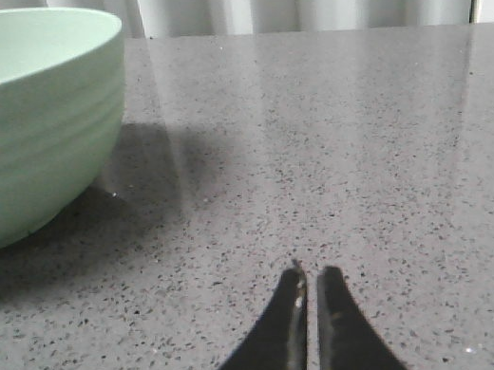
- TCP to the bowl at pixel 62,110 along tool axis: 100 mm
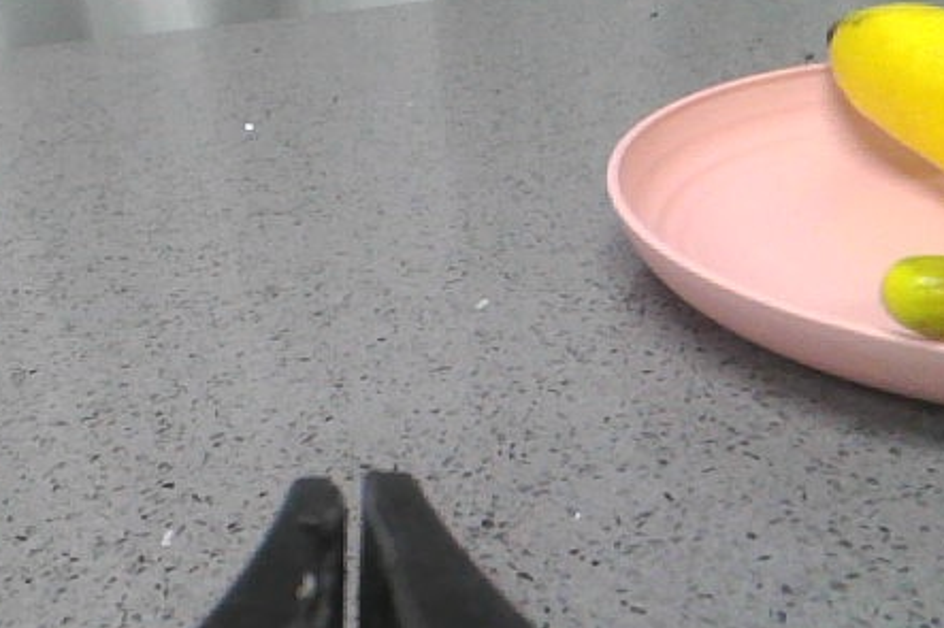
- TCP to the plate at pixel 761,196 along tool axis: 227 mm
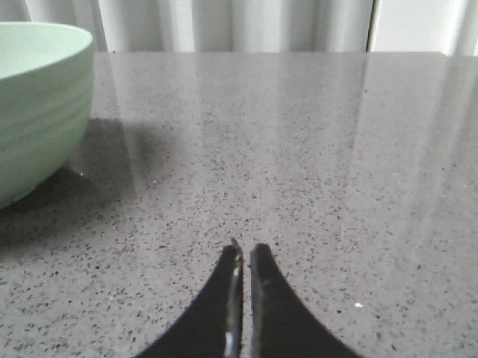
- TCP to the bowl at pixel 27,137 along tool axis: 96 mm
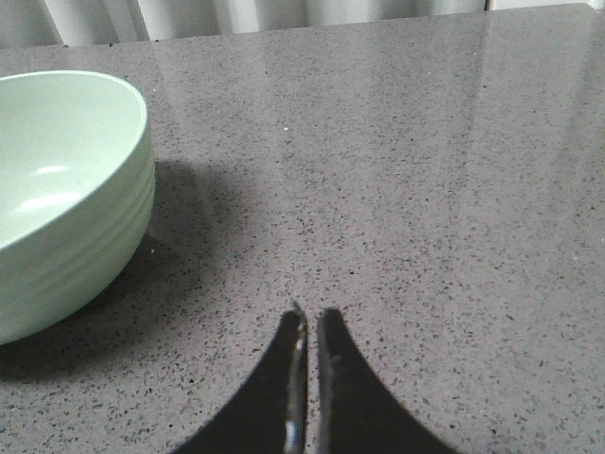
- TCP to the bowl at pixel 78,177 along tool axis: 232 mm
